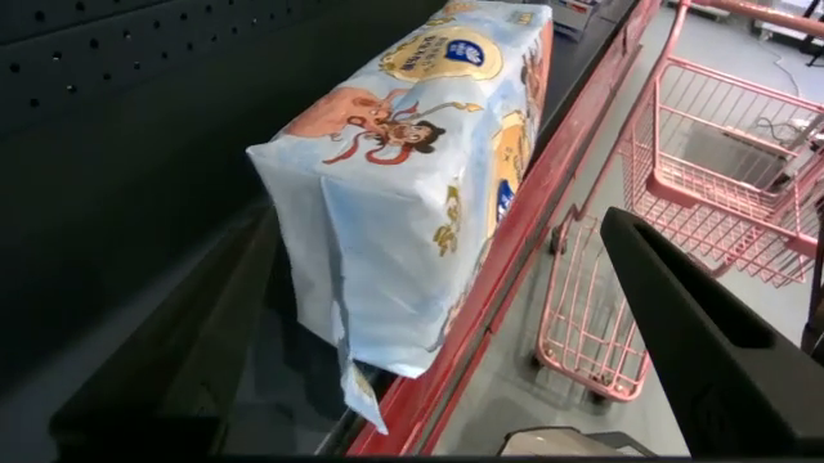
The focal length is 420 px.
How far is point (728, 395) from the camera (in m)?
0.076
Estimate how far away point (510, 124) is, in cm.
19.5
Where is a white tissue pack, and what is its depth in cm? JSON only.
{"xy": [390, 169], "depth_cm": 13.8}
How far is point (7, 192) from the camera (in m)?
0.257
